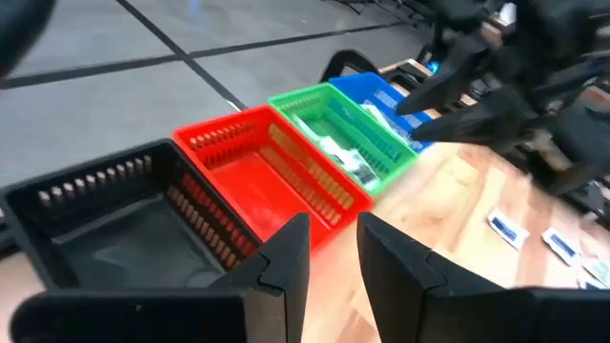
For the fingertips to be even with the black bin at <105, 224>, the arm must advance 4.4 inches.
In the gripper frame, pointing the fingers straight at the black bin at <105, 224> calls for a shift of 6.6 inches left and 2.4 inches down.
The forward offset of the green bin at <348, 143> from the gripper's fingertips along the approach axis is 11.9 inches.
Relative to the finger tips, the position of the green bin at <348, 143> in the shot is higher.
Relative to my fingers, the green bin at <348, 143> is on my right.
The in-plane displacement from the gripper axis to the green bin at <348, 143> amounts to 1.7 inches right and 1.8 inches down.
